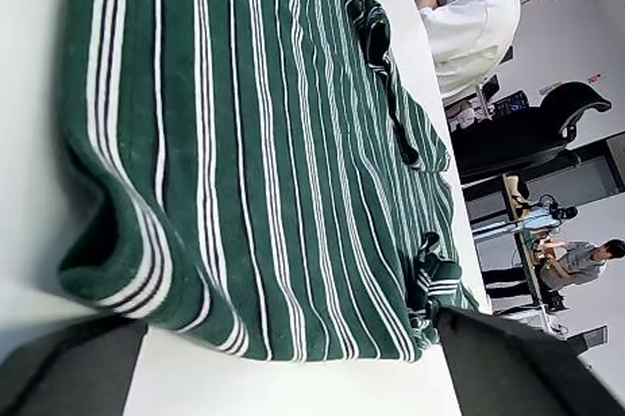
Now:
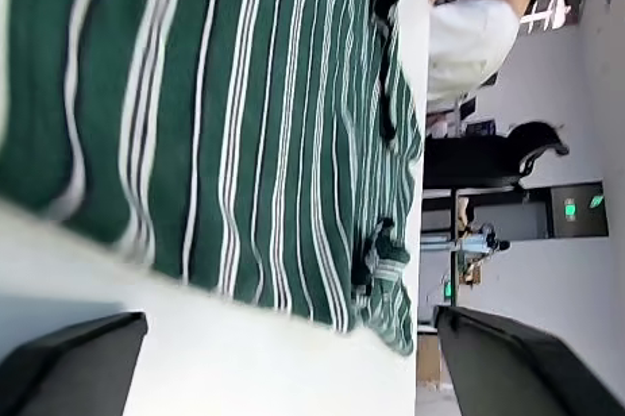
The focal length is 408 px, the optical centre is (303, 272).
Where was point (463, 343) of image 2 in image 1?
on the gripper
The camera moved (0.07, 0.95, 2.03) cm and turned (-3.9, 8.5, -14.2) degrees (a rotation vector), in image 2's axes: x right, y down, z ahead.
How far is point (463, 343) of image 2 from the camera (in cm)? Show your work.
Match in image 1: it moves with the camera, so can't triangulate
Estimated depth ≈ 9.0 cm
